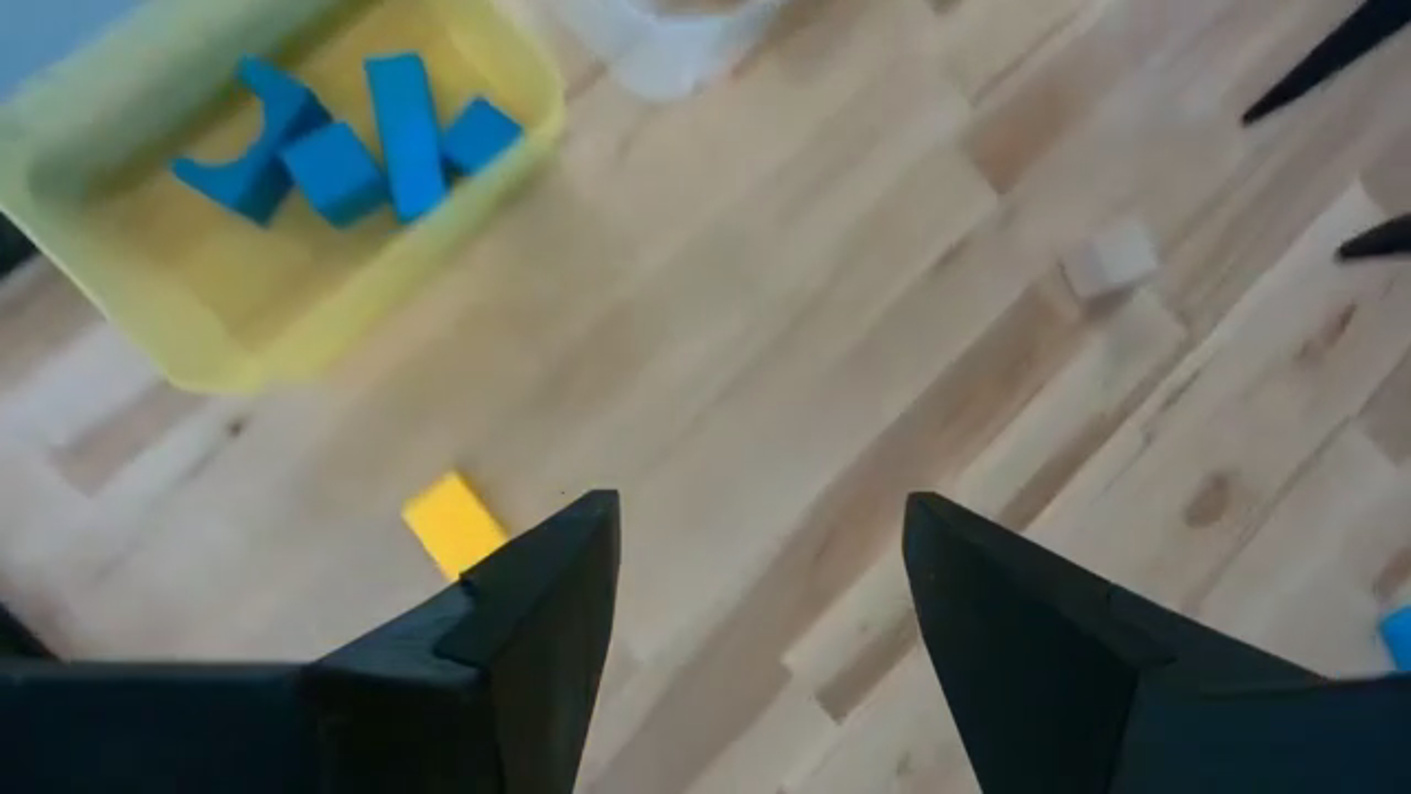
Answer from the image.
Discarding the one that sits lower in the picture, which of the yellow block @ (457,530) or the blue cube @ (331,164) is kept? the blue cube
If the robot kept only the left half of the image, would the blue cube @ (331,164) still be visible? yes
